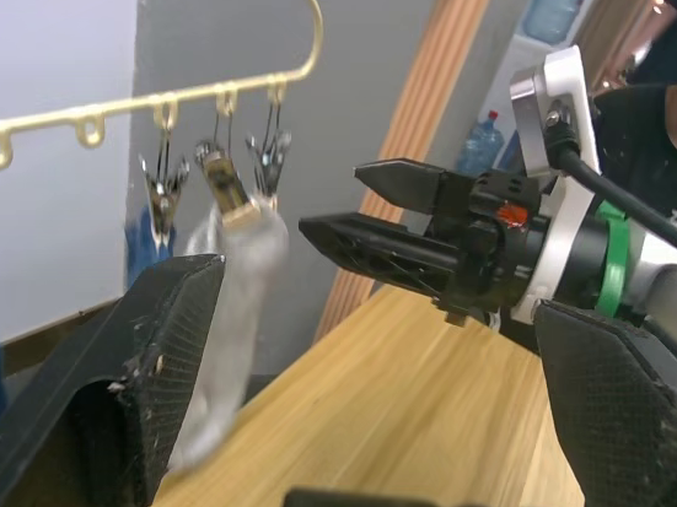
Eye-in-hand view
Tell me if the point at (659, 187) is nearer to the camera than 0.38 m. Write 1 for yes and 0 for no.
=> 0
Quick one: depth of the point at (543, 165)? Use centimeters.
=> 18.6 cm.
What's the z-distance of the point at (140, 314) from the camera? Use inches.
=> 2.8 in.
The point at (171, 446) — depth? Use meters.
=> 0.076 m.
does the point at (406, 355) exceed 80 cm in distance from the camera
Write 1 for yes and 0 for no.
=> 0
